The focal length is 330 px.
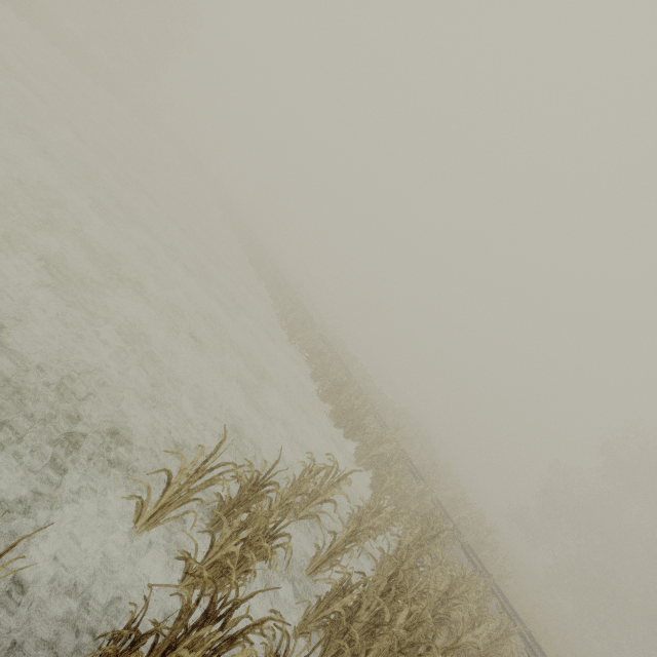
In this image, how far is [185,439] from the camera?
20.3 ft

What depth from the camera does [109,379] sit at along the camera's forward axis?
5805 millimetres

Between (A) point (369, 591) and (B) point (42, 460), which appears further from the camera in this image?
(A) point (369, 591)

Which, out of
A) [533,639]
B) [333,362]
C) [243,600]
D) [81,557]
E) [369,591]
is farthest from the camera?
[333,362]

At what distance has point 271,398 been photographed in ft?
37.0

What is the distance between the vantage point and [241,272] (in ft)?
82.2

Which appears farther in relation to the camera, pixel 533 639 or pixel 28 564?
pixel 533 639

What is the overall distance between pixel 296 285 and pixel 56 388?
3216 centimetres

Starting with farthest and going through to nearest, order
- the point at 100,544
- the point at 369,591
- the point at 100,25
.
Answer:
the point at 100,25 → the point at 369,591 → the point at 100,544

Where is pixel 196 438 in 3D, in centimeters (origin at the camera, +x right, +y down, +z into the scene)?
(-261, 218, 650)

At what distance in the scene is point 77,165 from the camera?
12.6 meters

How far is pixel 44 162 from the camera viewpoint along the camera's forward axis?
10.4 meters

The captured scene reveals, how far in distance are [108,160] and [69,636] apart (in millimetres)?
19872

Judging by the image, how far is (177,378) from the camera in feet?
24.8

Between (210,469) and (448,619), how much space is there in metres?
5.72

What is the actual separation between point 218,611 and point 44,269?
722 centimetres

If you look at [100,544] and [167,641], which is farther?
[100,544]

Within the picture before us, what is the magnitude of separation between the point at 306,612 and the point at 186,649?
274cm

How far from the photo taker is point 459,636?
4.55 meters

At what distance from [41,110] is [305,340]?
15.7m

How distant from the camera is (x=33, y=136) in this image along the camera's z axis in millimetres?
11180
